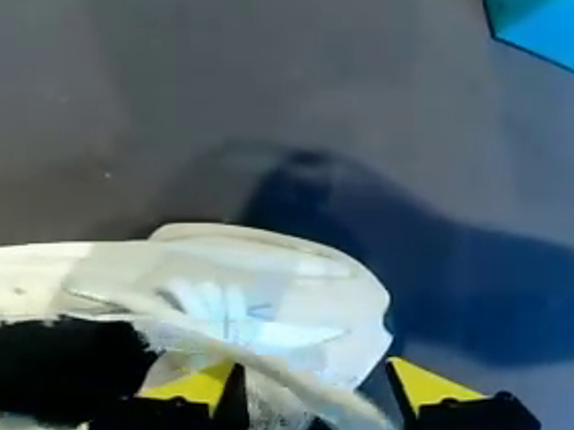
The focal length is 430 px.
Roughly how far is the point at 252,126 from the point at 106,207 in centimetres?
9.3

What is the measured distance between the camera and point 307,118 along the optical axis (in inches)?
9.89

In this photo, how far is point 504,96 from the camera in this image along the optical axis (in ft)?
1.01

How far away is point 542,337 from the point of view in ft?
0.95

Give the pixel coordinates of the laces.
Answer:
(230, 311)

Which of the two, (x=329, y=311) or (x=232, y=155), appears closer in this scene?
(x=329, y=311)

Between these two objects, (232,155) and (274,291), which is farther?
(232,155)

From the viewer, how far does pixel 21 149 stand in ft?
0.65

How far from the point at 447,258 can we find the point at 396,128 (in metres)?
0.09

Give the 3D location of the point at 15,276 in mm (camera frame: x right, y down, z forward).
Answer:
(-127, 29, 169)

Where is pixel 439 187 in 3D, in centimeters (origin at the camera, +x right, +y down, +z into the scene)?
(10.2, -1.8, 27.5)

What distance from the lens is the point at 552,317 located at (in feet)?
0.97

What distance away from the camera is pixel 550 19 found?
10.76 inches

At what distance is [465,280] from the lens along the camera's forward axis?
0.892ft

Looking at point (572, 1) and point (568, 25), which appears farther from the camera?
point (568, 25)

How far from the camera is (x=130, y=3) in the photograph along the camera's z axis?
0.23m

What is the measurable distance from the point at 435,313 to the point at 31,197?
25.1 centimetres

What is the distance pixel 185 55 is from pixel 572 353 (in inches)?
15.16
